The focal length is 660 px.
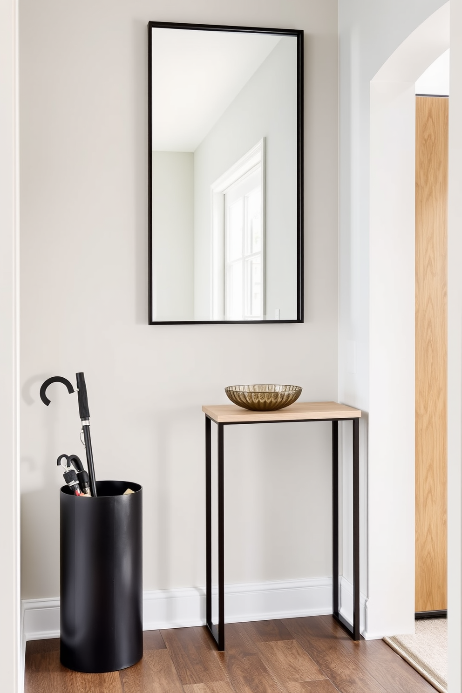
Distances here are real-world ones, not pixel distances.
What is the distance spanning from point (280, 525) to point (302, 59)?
1.95 m

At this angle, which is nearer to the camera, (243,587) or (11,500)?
(11,500)

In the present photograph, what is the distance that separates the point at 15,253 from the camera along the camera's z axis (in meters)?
1.56

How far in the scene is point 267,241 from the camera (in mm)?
2736

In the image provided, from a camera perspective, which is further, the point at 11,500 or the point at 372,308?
the point at 372,308

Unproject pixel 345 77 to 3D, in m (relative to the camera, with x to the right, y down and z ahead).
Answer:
(0.47, -1.10, 2.71)

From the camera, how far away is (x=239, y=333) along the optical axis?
275cm

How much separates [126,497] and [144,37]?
178cm

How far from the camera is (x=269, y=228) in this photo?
2.74m

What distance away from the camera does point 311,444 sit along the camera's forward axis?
2.82 metres

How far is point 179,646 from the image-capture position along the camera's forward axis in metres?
2.49

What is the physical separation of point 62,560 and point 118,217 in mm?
1311

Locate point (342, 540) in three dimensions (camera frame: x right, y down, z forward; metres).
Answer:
(0.47, 0.83, 2.81)

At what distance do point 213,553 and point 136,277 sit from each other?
118 cm

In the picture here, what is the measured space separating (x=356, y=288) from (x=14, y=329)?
1.56 m

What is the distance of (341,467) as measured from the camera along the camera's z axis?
9.22 ft

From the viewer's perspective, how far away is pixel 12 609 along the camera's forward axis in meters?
1.34

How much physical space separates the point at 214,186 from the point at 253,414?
96 cm

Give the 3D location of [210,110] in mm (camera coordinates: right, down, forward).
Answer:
(-84, -956, 2678)

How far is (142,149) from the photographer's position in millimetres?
2633
